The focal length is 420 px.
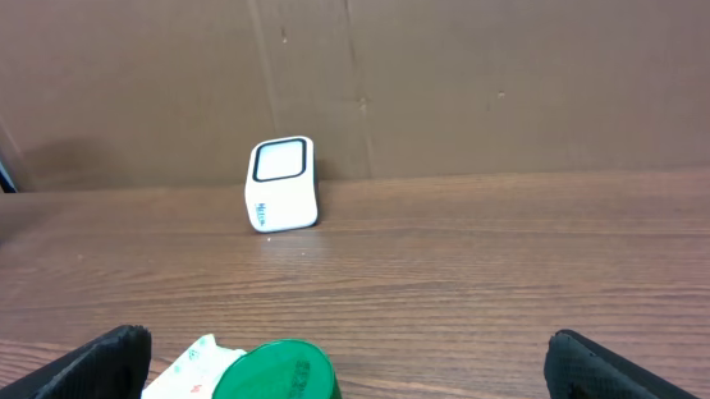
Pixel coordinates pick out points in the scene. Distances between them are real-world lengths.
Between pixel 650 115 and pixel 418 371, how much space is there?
0.448 m

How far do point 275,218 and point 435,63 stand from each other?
29.5cm

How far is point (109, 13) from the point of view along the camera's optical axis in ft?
2.147

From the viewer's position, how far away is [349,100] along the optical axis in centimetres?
61.2

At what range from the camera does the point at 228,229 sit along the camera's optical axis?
57.1cm

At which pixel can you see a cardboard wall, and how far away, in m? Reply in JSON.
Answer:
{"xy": [457, 56], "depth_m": 0.545}

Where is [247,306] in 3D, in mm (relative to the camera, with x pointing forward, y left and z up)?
(412, 107, -106)

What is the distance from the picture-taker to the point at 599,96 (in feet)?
1.716

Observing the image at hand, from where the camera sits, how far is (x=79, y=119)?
0.771 meters

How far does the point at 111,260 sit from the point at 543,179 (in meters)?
0.587

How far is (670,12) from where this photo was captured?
46.5cm

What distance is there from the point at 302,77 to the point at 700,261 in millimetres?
515

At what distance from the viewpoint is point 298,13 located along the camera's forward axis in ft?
1.884

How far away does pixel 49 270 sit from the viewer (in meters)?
0.541

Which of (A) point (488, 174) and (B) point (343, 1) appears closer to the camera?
(B) point (343, 1)

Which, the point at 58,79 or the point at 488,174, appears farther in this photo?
the point at 58,79

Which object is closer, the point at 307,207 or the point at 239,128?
the point at 307,207

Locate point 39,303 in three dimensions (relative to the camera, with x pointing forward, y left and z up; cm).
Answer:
(47.1, 36.5, -12.1)
